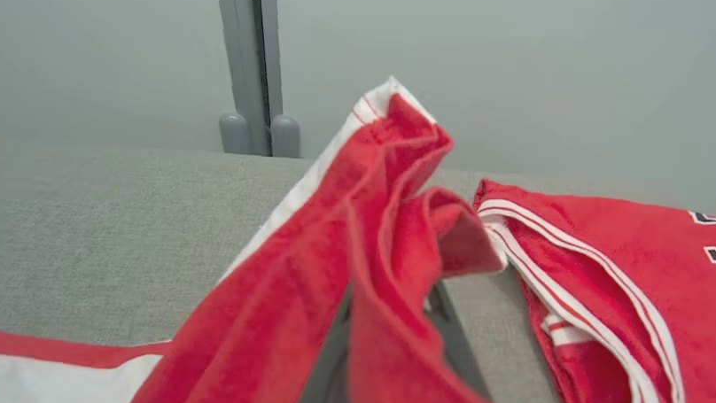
How far away does the surface at (315, 32) sit from the point where this was shot?
Options: 0.29 meters | 1.06 meters | 0.15 meters | 0.55 meters
0.55 meters
Which is nearest the camera out of the surface at (90, 274) and the surface at (184, 58)?
Options: the surface at (90, 274) | the surface at (184, 58)
the surface at (90, 274)
Give the depth of the surface at (533, 399) relative to the camera.
Options: 0.20 meters | 0.09 meters
0.20 meters
